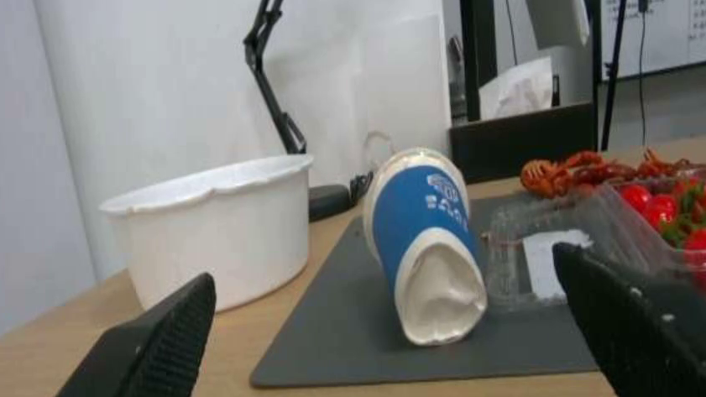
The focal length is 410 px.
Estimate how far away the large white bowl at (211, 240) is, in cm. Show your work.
Actual size: about 18.1 cm
Edge pixels: (128, 262), (307, 216)
Size in pixels = sqrt((307 - 128)^2 + (262 - 216)^2) = 185 px
Distance from the camera = focal length * actual size / size in pixels = 410 * 18.1 / 185 = 40.1 cm
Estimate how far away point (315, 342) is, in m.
0.31
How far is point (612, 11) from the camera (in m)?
2.29
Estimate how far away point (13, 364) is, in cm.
38.9
